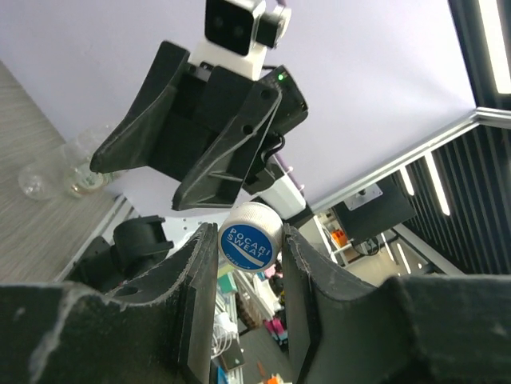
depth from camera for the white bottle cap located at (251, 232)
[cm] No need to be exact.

14 centimetres

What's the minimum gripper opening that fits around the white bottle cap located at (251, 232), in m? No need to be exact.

0.03 metres

